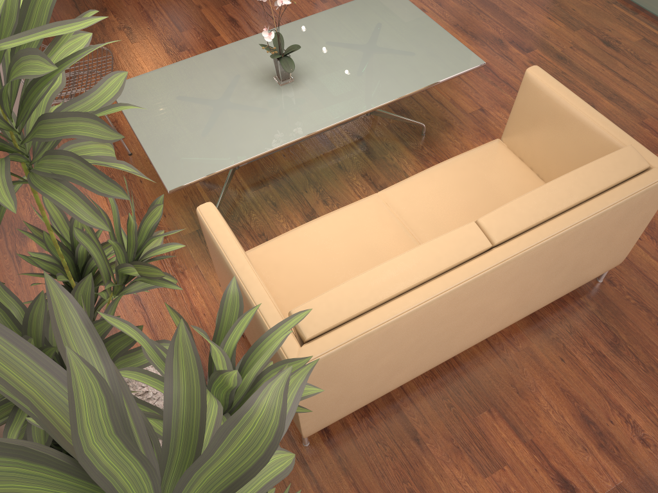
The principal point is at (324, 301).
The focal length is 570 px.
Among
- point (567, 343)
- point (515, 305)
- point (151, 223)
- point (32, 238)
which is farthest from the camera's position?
point (567, 343)

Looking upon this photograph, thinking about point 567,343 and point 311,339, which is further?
point 567,343

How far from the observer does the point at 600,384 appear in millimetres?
2657

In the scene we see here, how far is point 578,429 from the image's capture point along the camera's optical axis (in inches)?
100

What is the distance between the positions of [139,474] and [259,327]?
147 cm

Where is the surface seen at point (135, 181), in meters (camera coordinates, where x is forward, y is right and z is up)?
(3.51, -1.17, 0.74)

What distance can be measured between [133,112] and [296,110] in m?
0.86

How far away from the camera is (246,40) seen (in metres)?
3.32

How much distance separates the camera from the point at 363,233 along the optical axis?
2661 mm

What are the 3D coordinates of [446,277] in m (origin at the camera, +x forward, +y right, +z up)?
(2.05, 0.44, 0.09)

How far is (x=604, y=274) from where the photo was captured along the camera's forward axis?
115 inches

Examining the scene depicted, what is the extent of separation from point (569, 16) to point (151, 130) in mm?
3340

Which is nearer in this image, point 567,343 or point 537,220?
point 537,220

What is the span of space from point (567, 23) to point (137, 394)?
13.3 ft

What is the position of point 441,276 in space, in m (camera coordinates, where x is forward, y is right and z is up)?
(2.05, 0.42, 0.09)

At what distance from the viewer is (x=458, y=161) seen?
2898 millimetres

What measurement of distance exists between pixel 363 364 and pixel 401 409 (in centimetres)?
62

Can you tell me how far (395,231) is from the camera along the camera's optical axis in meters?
2.68

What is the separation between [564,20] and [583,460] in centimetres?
342

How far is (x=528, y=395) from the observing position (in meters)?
2.64

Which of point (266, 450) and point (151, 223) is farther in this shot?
point (151, 223)

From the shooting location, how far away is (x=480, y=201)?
2745mm

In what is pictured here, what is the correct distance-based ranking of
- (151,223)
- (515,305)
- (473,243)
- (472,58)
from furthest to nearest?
(472,58)
(515,305)
(473,243)
(151,223)
